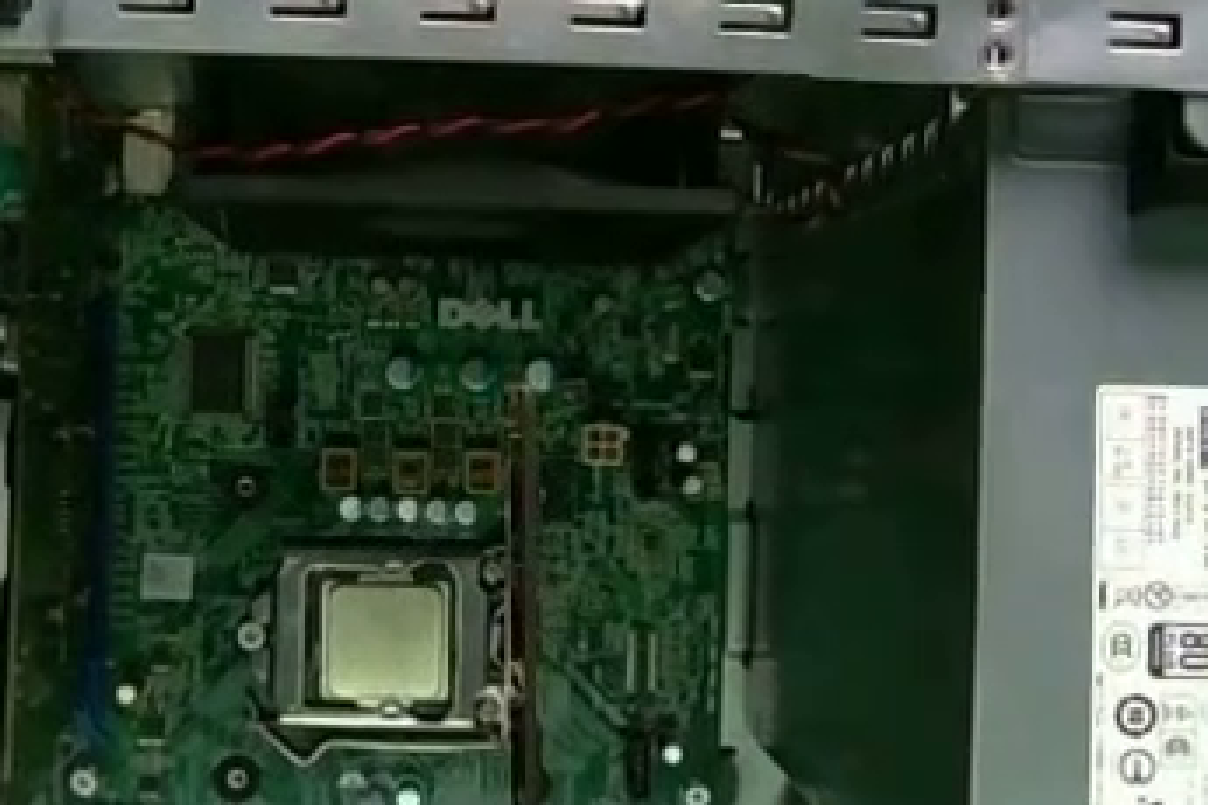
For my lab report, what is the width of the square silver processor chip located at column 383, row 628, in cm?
3.4 cm
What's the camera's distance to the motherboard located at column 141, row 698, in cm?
35.6 cm
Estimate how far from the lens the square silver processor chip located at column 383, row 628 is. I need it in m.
0.353 m
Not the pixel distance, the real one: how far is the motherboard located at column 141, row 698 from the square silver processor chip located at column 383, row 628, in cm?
6.5 cm
